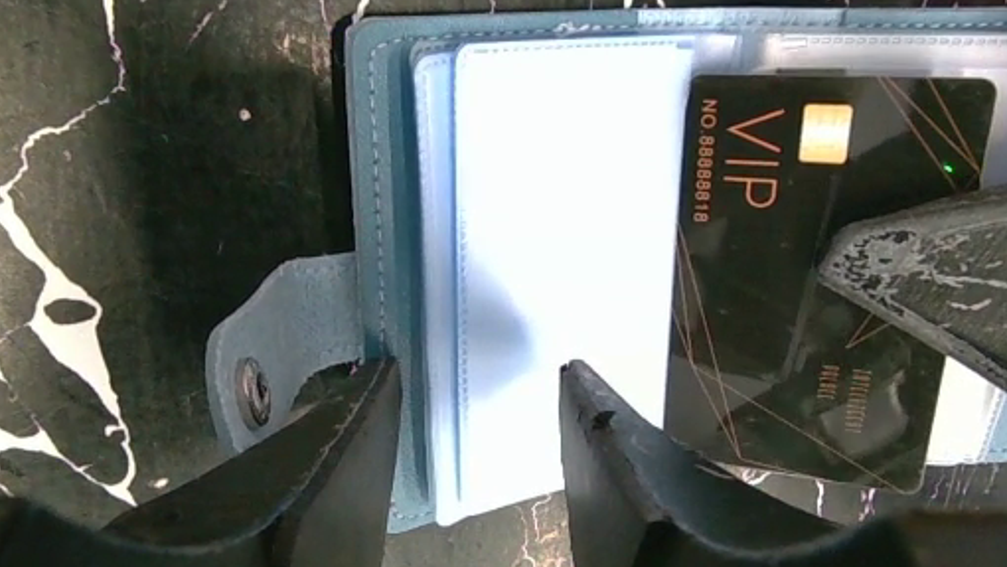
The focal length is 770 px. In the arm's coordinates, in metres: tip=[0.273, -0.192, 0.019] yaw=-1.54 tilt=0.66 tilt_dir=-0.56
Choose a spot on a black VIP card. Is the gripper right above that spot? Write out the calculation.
Black VIP card: at (786, 378)
Where the gripper would land: (473, 374)
Error right in the image ≈ 0.065 m
Error up in the image ≈ -0.006 m
Image right, in the arm's axes = (cos(yaw), sin(yaw)) = (cos(-1.54), sin(-1.54)) = (0.031, -1.000)
Image up, in the arm's axes = (-sin(yaw), cos(yaw)) = (1.000, 0.031)
Move = error right * image right + error up * image up = 0.065 * (0.031, -1.000) + (-0.006) * (1.000, 0.031) = (-0.004, -0.065) m
Goal = tip + move = (0.273, -0.192) + (-0.004, -0.065) = (0.269, -0.257) m
Length of the move = sqrt((-0.004)^2 + (-0.065)^2) = 0.065 m
Lined up (within 0.02 m)? 0.065 >= 0.02, so no
